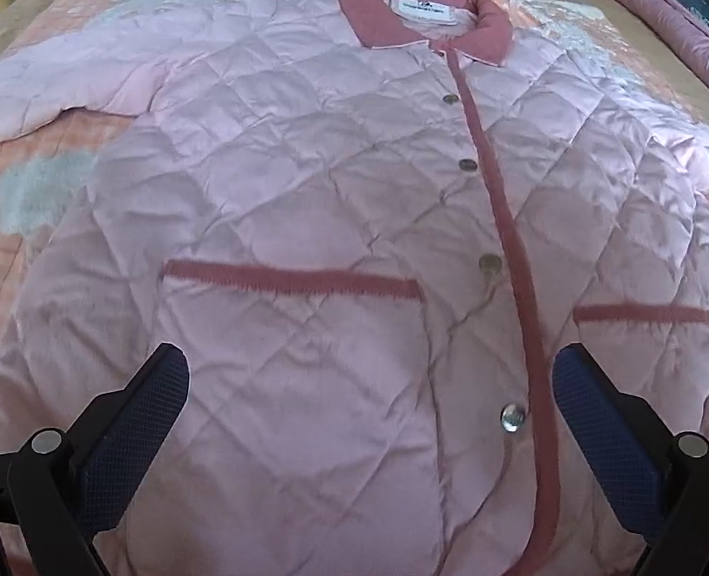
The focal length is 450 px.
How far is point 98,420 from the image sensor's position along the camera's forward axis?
0.07m

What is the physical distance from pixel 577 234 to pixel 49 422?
1.167ft

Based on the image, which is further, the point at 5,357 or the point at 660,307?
the point at 660,307

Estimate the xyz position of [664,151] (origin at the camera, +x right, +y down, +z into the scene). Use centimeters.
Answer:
(32.8, -13.3, 37.0)

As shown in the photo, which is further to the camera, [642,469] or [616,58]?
[616,58]

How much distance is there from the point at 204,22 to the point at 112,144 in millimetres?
217

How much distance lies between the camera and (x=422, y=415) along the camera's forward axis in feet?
0.72

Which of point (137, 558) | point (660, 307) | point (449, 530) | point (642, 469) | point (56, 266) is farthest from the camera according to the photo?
point (660, 307)

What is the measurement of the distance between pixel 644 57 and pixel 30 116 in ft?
3.15

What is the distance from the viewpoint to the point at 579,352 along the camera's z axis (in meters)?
0.10

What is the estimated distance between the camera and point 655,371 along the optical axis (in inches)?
9.39

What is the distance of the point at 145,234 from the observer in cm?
24.7

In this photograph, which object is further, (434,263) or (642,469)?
(434,263)

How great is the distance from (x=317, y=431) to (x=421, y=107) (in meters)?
0.30

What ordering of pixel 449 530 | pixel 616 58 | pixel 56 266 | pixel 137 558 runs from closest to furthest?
pixel 137 558 < pixel 449 530 < pixel 56 266 < pixel 616 58

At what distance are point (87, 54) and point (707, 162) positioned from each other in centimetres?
67.7

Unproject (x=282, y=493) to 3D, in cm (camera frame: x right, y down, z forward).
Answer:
(-3.3, 9.6, 18.9)

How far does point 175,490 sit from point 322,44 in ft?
1.40

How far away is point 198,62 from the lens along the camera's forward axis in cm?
35.9

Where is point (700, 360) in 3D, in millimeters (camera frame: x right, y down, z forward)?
(245, 62, 246)

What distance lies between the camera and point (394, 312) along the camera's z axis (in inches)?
9.57

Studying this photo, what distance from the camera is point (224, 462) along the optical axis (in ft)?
0.63

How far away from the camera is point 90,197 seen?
0.26m
